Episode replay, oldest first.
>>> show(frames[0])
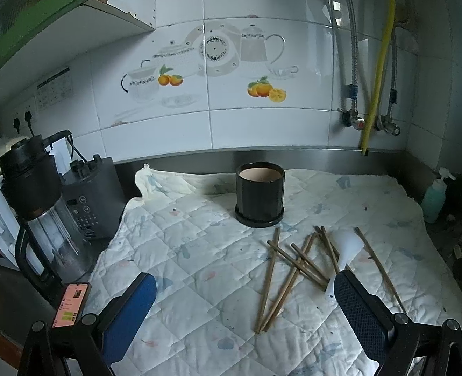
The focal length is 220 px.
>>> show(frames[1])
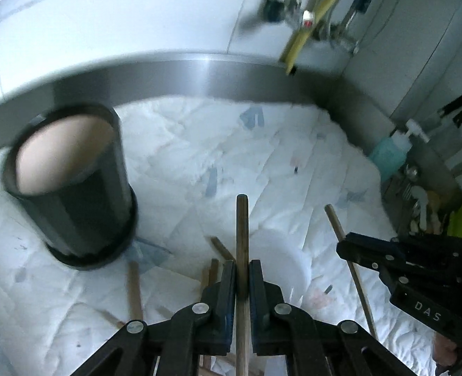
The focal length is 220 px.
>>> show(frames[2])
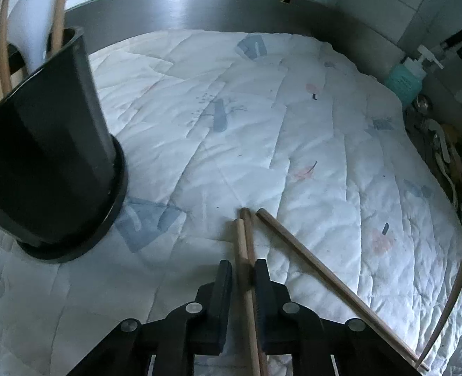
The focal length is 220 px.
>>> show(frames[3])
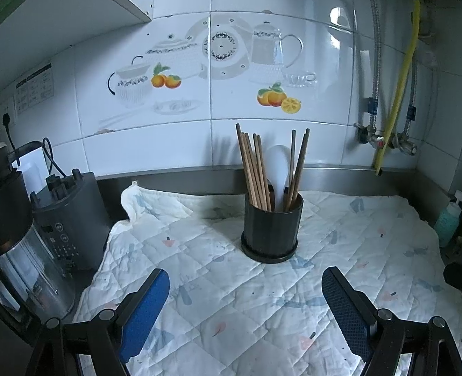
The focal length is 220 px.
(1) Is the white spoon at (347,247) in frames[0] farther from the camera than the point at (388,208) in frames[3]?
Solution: no
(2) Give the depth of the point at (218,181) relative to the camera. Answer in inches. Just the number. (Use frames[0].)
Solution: 23.2
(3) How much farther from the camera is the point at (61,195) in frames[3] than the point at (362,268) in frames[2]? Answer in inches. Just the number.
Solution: 6.5
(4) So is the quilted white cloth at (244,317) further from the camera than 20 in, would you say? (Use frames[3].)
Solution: no
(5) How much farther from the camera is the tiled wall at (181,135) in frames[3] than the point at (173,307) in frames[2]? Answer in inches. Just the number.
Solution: 14.0
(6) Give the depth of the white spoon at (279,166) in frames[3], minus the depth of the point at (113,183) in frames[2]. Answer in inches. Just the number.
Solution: 11.2
